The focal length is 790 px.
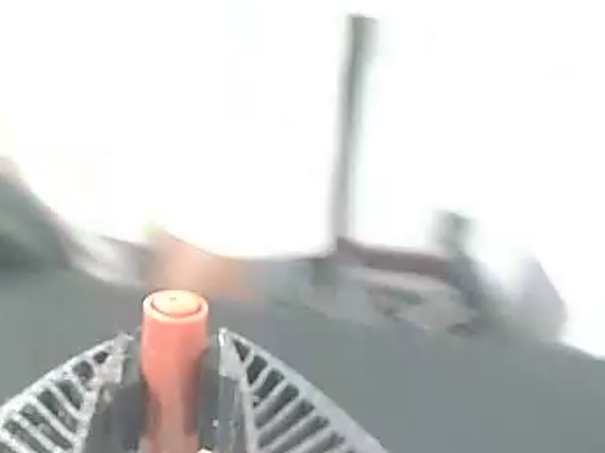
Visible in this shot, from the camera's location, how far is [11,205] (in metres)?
0.576

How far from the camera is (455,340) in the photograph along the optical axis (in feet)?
1.802

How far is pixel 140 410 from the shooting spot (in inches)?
4.79

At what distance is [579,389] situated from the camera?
20.44 inches

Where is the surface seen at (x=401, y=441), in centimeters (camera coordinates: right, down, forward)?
(5.6, 12.3, 46.4)

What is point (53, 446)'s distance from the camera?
0.094m

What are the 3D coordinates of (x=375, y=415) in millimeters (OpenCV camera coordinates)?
(43, 112, 481)

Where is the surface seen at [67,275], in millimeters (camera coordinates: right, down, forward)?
(-172, 36, 568)

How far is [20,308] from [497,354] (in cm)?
32.2

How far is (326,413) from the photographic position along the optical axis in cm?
10.4

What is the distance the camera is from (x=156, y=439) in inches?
4.93

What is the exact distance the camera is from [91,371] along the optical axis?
4.43 inches

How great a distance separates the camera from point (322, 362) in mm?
515
